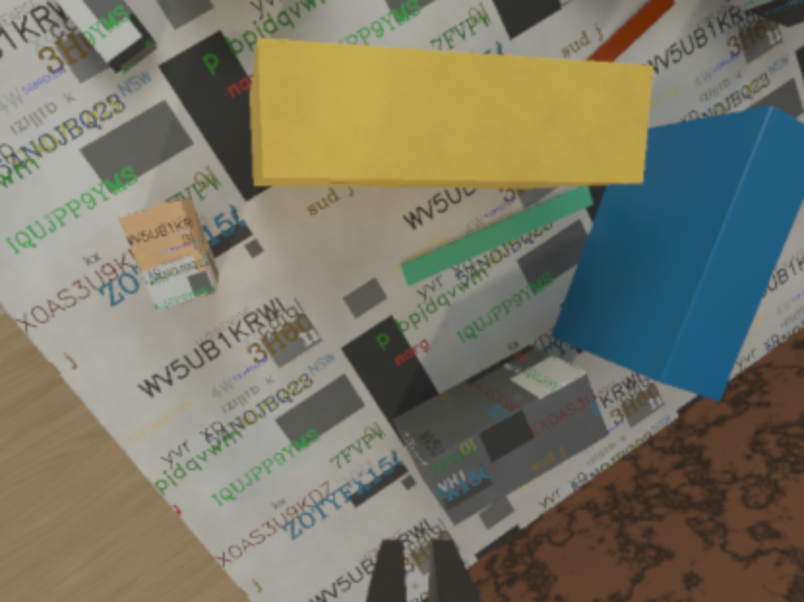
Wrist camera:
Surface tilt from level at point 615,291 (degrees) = 90
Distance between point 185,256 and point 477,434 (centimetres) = 19.0
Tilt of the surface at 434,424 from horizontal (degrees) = 90
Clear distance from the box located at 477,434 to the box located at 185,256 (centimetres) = 15.2
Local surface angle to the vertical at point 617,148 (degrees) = 90
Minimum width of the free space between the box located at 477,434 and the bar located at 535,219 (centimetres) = 7.6
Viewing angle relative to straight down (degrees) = 19
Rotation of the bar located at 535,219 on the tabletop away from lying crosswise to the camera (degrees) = 21
